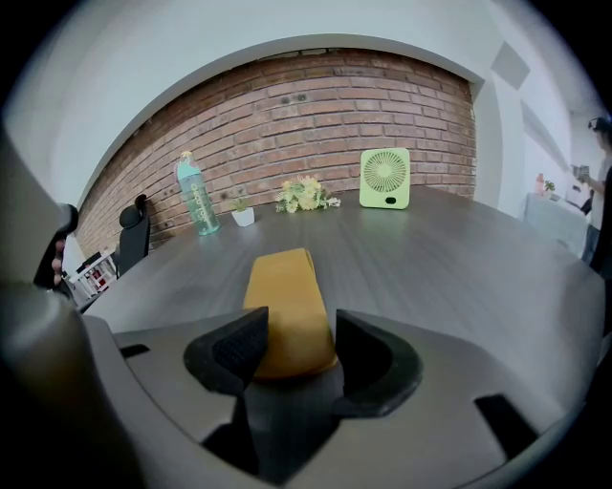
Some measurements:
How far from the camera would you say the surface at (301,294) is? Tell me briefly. The z-distance from the camera to the surface at (301,294) is 0.119 m.
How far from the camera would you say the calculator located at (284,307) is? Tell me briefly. The z-distance from the camera to the calculator located at (284,307) is 0.112 m.
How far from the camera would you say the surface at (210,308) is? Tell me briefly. The z-distance from the camera to the surface at (210,308) is 0.149 m.
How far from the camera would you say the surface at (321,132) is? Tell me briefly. The z-distance from the camera to the surface at (321,132) is 0.534 m.
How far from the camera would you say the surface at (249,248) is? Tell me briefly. The z-distance from the camera to the surface at (249,248) is 0.279 m.
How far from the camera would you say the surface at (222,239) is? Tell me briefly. The z-distance from the camera to the surface at (222,239) is 0.363 m.
